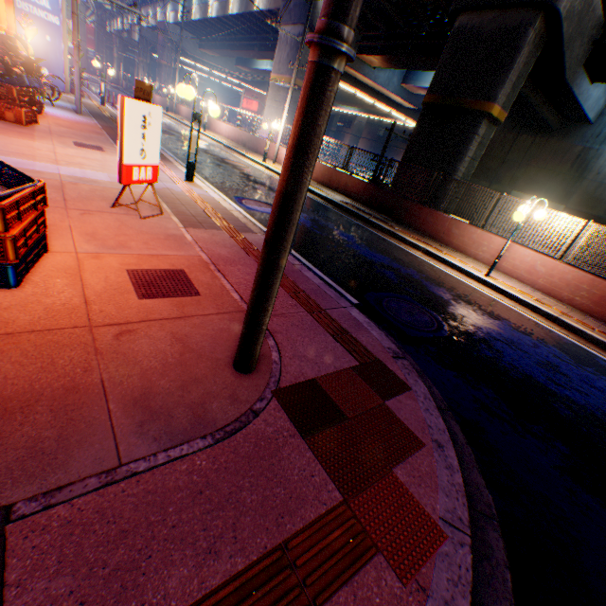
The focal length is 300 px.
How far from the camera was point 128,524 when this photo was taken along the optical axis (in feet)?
5.07

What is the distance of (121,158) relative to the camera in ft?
14.9

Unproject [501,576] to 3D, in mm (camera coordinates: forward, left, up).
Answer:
(2062, -1350, -1859)

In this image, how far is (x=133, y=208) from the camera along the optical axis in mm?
5008

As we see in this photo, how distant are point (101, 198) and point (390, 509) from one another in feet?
20.3

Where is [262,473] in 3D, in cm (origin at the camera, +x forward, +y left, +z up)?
(197, 26, -111)

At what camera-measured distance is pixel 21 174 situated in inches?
114

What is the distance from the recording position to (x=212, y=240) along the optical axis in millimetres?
5176

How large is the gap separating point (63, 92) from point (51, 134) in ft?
47.3

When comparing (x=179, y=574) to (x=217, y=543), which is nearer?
(x=179, y=574)

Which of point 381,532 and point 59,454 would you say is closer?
point 59,454

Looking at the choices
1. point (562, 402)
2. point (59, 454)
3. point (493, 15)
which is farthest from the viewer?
point (493, 15)

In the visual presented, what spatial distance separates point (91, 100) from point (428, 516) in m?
26.2

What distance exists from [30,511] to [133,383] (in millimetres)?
894

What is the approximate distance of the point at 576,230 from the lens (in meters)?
8.65

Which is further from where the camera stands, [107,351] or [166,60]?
[166,60]

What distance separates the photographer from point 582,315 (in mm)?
8531

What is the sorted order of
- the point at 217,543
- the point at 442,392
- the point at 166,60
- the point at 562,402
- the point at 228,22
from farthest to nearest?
the point at 166,60, the point at 228,22, the point at 562,402, the point at 442,392, the point at 217,543

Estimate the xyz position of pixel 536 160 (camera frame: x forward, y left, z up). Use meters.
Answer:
(18.12, -13.96, 8.52)

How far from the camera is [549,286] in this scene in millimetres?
9219

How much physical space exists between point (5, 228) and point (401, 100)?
30.4 metres

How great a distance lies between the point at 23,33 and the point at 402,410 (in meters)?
23.8

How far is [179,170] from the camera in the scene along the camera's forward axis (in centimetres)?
912
